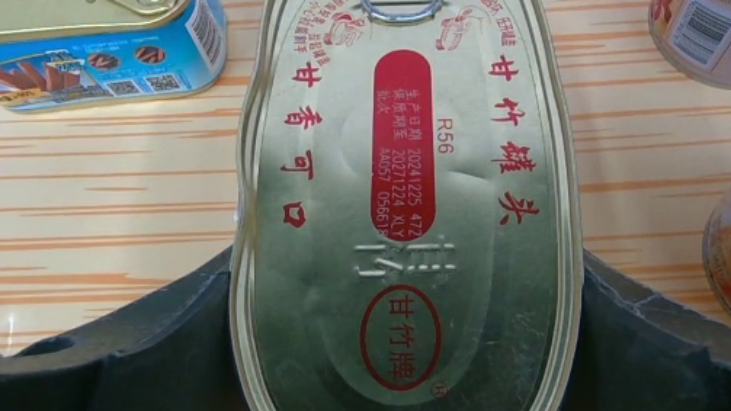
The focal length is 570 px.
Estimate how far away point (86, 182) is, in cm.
21.3
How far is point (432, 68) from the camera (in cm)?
10.9
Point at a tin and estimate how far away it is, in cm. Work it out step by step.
Pixel: (407, 272)
Edges: (240, 196), (577, 214)
Size in pixels = sqrt((577 - 240)**2 + (214 - 196)**2) = 337 px
Actual size ~ 5.9 cm
Distance from the camera = focal length * actual size / size in pixels = 570 * 5.9 / 337 = 10.0 cm
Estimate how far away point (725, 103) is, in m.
0.218
